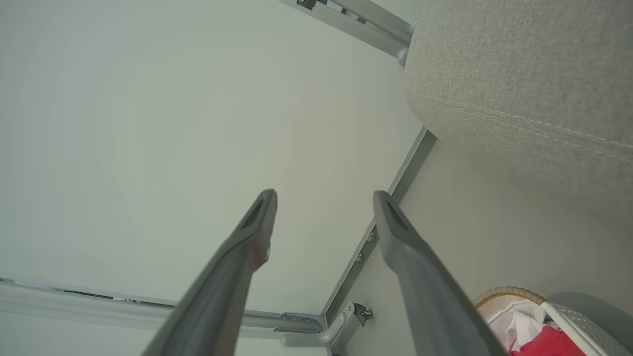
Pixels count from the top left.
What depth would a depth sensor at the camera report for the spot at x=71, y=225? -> As far as I can tell, the spot at x=71, y=225 is 61.5 cm from the camera.
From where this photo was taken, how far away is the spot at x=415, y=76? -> The distance between the lens and the spot at x=415, y=76 is 30.3 cm.
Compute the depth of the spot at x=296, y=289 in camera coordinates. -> The picture puts the spot at x=296, y=289 at a depth of 84.4 cm.
